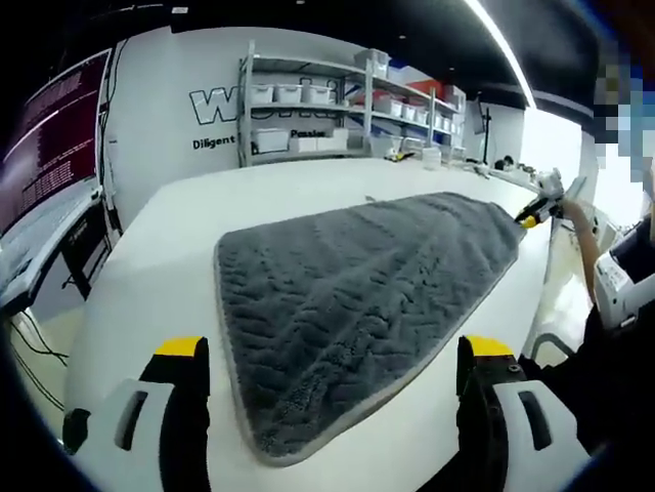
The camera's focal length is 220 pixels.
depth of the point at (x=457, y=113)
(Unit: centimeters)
361.5 centimeters
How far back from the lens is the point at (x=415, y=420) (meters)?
0.103 meters
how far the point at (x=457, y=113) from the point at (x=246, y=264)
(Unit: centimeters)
538.6 centimeters
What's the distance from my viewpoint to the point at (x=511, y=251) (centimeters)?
30.3 centimeters
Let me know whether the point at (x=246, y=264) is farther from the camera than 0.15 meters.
yep
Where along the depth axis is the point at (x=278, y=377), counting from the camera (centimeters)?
13.1 centimeters
